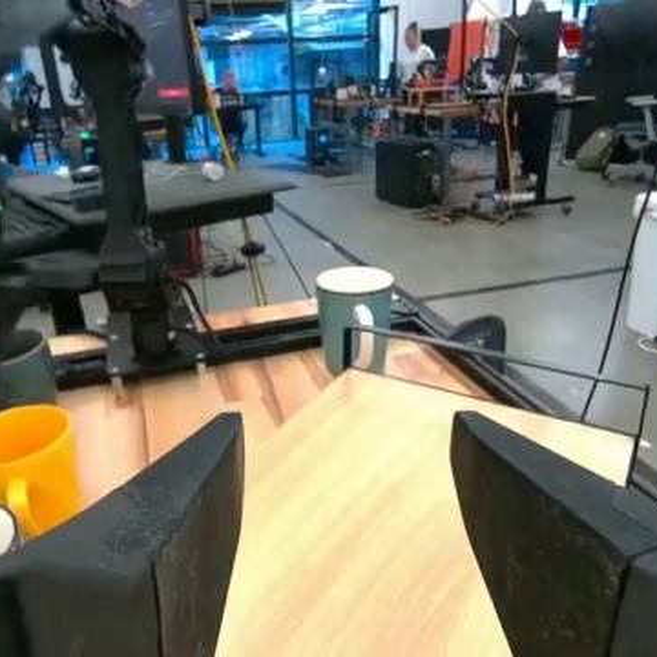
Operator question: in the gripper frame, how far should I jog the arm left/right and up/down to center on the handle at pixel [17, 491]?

21.9 cm to the left and 20.8 cm down

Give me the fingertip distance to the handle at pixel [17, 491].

~40.5 cm

